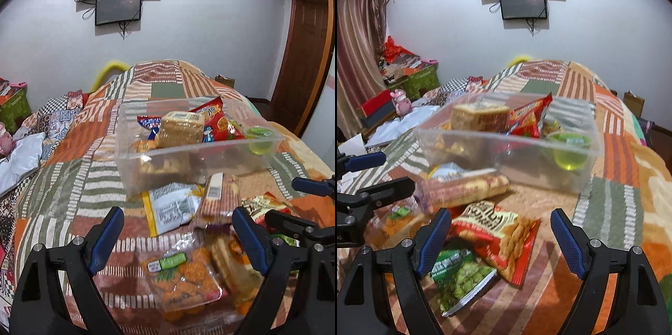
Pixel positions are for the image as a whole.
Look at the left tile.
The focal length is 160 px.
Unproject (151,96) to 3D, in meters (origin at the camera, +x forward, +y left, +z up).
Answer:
(0.457, 0.052, 0.218)

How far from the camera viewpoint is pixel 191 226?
179 millimetres

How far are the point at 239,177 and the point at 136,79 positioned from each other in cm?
49.5

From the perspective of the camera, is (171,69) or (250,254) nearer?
(250,254)

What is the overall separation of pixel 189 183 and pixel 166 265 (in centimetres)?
12.4

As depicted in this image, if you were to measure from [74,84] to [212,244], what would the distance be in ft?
5.597

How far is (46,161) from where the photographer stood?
49.6cm

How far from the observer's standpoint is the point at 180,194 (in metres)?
0.191

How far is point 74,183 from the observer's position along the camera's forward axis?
0.762 ft

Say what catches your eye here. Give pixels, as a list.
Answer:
- patchwork blanket (80, 144)
- dark screen (118, 11)
- brown door (304, 64)

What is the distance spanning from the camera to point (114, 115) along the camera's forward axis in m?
0.393

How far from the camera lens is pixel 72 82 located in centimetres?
118.8

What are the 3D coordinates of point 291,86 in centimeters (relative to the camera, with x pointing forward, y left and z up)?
(140.2, -161.4, 107.3)

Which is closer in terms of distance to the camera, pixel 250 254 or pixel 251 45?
pixel 250 254

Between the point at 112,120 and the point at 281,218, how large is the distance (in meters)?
0.408

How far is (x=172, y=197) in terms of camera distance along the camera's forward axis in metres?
0.190

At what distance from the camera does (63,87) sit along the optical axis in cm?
118.6

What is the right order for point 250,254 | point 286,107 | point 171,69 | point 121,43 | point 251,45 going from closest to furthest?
point 250,254 < point 171,69 < point 121,43 < point 251,45 < point 286,107
